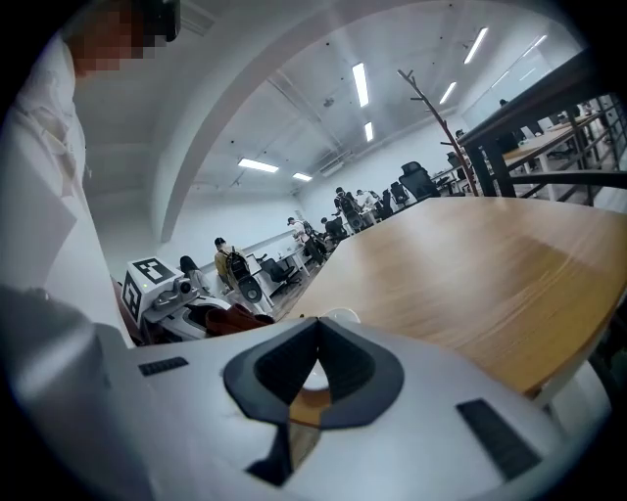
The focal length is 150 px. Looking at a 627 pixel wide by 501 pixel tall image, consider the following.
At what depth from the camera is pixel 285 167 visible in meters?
4.379

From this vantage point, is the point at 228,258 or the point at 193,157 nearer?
the point at 193,157

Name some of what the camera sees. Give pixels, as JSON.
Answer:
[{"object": "plate", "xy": [340, 315]}]

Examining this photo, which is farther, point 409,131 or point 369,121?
point 409,131

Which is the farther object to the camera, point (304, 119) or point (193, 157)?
point (304, 119)

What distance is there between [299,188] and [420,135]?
5034mm

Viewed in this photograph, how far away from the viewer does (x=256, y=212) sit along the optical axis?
4359 millimetres

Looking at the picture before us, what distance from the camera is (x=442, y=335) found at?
4.98 inches

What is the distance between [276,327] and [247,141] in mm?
3793

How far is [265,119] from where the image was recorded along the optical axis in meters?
2.368

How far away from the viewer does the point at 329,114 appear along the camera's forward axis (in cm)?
303.3

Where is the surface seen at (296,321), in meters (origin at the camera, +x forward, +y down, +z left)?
(0.097, 0.052, 0.013)

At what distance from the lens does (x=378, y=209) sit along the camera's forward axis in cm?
436.4

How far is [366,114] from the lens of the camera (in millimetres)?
3441

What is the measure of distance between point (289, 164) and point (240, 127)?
88.09 inches

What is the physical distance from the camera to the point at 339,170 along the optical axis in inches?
198.84

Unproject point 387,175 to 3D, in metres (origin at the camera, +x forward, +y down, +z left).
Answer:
(4.461, -2.477, -2.472)

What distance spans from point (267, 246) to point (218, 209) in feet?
5.665
